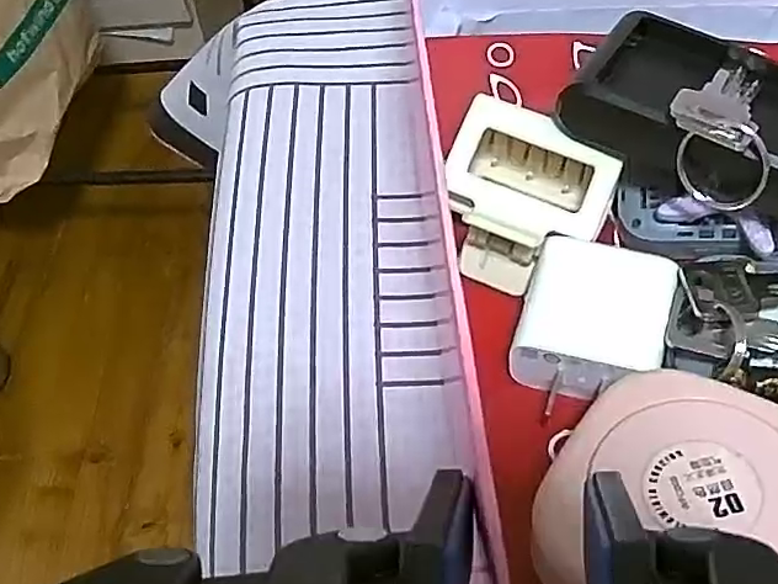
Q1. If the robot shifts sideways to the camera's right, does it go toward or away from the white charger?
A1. toward

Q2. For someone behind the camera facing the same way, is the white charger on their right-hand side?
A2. yes

